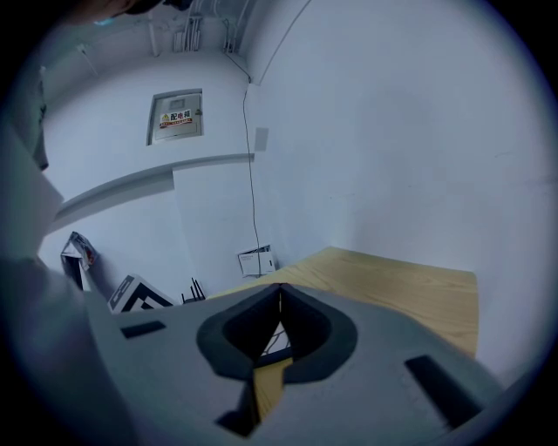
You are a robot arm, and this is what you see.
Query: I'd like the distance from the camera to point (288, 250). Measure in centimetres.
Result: Estimated at 106 centimetres.
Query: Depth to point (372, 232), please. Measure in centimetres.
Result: Point (372, 232) sits about 43 centimetres away.
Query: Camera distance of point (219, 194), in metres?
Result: It's roughly 0.94 metres from the lens.
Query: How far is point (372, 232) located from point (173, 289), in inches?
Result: roughly 55 inches
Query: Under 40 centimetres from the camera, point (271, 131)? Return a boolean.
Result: false
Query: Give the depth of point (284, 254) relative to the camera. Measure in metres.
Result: Around 1.07 metres.
